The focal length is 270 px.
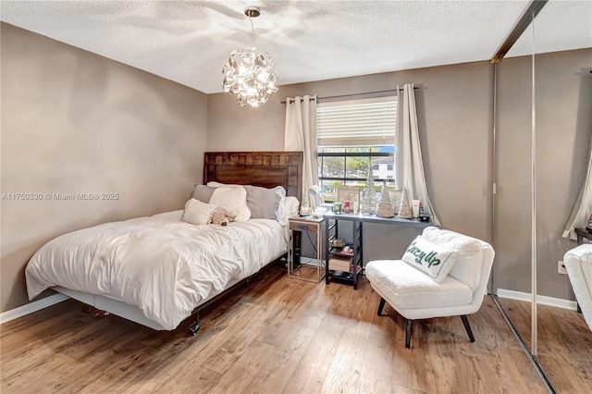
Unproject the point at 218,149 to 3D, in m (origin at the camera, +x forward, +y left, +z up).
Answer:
(4.38, 1.24, 0.77)

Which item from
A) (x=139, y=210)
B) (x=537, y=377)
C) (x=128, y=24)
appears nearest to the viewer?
(x=537, y=377)

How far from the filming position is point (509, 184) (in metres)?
2.61

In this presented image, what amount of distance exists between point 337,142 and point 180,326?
8.84ft

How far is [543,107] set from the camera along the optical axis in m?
2.03

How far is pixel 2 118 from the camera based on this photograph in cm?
230

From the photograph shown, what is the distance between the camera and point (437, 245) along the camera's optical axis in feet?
7.43

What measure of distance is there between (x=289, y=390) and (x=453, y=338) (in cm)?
138

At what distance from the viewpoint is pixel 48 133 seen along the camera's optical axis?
2.57m

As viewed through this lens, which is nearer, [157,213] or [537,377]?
[537,377]

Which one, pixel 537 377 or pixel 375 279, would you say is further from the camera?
pixel 375 279

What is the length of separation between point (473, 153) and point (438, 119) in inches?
20.4

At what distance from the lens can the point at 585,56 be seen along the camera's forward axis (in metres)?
1.65

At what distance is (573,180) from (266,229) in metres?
2.54

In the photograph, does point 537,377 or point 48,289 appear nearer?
point 537,377

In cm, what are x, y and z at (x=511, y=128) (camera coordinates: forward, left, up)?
(255, -201, 64)

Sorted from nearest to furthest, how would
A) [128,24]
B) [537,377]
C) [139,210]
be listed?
1. [537,377]
2. [128,24]
3. [139,210]

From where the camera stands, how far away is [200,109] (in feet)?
14.1

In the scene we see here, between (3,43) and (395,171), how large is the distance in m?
3.91

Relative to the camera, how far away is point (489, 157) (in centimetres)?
292

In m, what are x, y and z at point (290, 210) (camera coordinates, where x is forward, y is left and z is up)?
(3.58, 0.07, -0.18)

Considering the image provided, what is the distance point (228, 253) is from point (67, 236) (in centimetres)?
144

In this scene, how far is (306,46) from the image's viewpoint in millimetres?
2650
